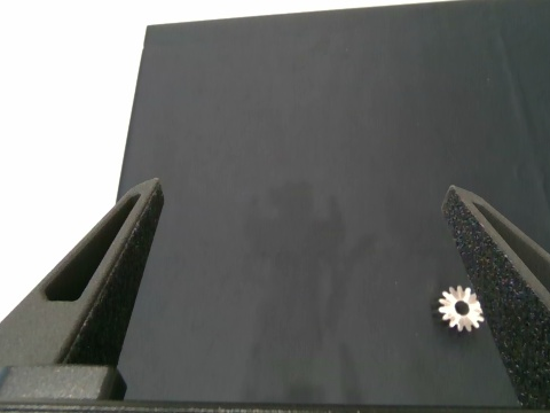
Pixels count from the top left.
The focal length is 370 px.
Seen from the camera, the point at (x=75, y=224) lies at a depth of 53.9 cm.
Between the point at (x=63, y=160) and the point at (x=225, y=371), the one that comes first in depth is the point at (x=225, y=371).
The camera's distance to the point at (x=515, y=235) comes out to 10.0 cm.
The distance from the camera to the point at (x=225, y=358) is 44.9 cm.
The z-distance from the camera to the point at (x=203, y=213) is 52.7 cm.
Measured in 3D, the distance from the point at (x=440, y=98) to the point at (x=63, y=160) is 60.0 cm.
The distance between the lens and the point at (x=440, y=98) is 57.3 cm.
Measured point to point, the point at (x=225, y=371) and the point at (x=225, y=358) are 1.4 cm apart.
